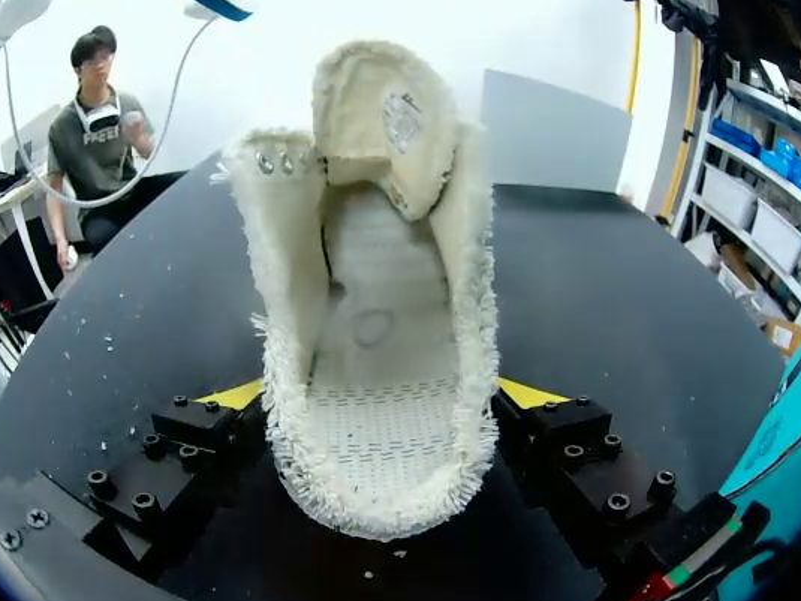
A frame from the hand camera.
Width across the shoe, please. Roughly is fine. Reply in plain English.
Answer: I'd say 0.08 metres.
